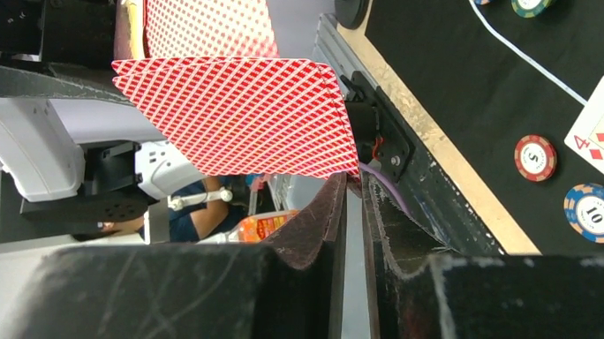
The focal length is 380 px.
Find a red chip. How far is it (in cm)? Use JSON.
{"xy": [534, 157], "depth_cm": 32.8}
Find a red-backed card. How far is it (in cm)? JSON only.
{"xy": [242, 114], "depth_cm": 13.5}
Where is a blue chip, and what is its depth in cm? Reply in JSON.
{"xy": [594, 212], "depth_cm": 27.7}
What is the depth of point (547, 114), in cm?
32.5
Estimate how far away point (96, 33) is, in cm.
23.8
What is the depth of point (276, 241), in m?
0.08
